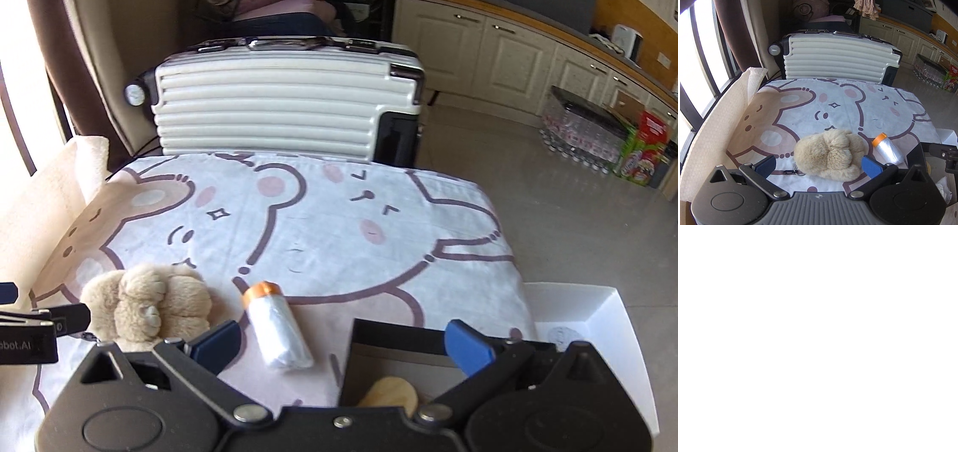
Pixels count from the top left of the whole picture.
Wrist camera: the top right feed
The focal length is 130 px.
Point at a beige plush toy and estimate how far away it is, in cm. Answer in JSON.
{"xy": [831, 152], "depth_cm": 23.4}
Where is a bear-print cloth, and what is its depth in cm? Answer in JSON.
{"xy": [836, 107], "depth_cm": 40.8}
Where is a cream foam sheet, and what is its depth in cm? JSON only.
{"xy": [714, 128], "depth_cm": 21.9}
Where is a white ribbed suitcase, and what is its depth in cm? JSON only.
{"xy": [836, 57], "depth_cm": 43.7}
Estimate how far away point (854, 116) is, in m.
0.383
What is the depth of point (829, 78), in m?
0.499
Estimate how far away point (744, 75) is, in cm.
31.3
